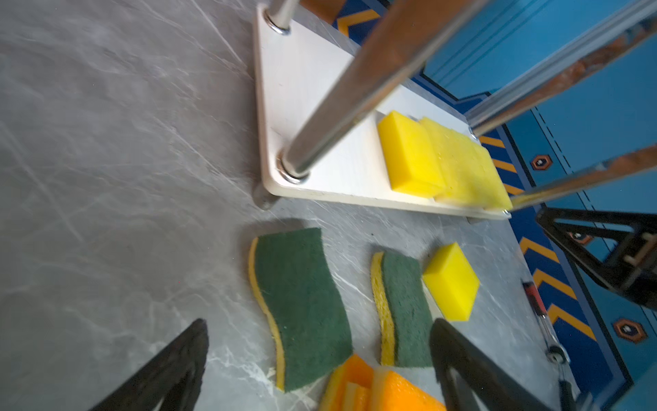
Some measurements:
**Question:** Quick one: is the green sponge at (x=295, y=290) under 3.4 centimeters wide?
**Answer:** No.

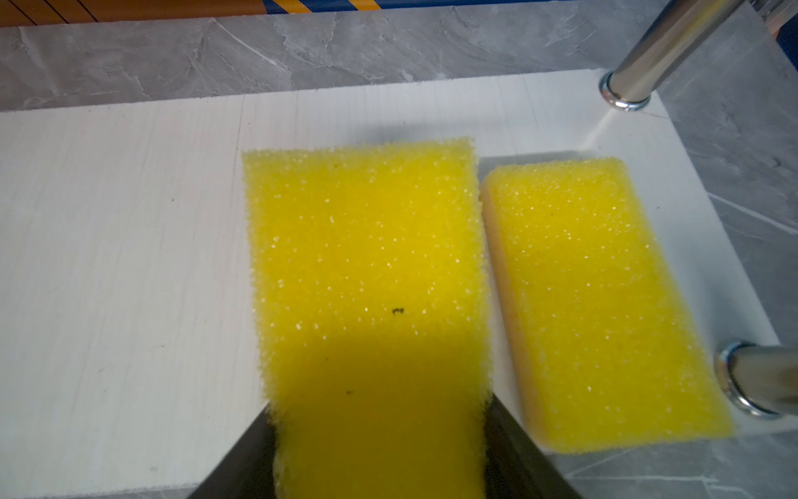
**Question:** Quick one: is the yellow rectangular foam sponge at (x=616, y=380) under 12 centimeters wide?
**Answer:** Yes.

